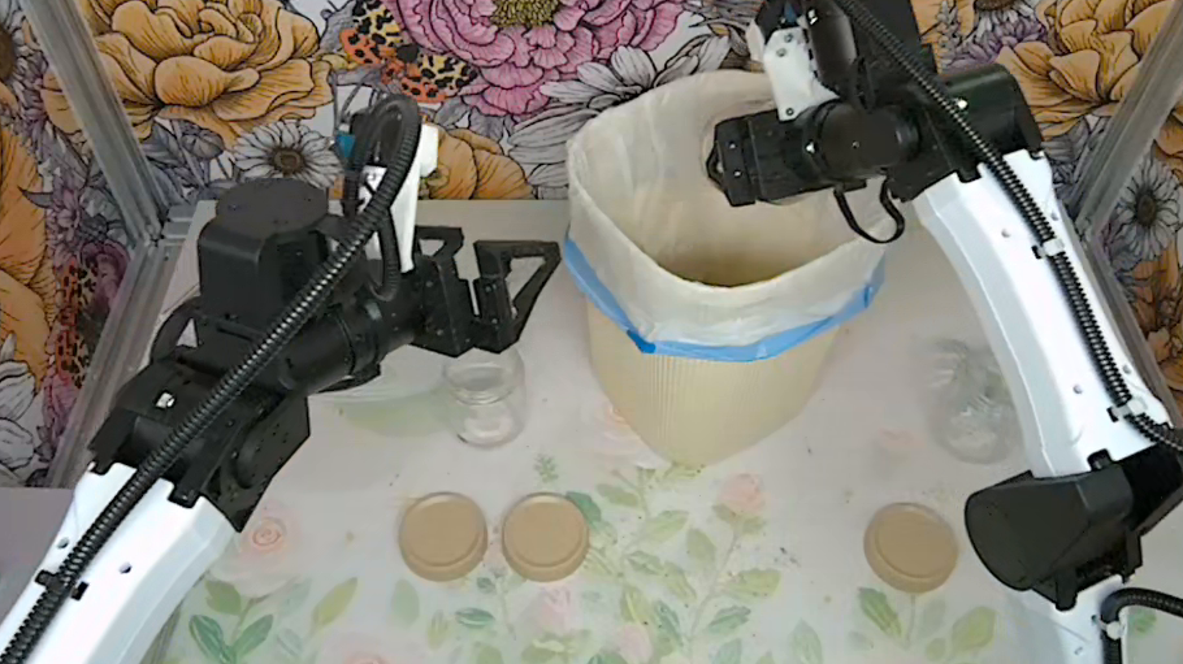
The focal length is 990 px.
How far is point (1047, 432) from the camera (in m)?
0.549
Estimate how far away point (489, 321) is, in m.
0.600
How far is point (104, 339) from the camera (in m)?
1.175
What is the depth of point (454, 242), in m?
0.710
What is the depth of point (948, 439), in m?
1.031
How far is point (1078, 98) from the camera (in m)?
1.155
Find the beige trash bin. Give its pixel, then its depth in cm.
(680, 407), 84.9 cm
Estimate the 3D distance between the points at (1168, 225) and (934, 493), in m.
0.441
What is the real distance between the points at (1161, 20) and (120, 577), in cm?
113.4
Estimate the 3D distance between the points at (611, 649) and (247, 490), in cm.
48.7
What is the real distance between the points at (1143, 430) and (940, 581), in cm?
43.7
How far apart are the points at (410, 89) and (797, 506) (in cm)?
62.7
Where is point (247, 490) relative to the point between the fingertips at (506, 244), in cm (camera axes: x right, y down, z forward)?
-11.7, 13.5, -18.6
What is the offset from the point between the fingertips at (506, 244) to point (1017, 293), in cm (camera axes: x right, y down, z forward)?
29.4, 3.4, -13.8
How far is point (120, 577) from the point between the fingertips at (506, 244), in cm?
33.1
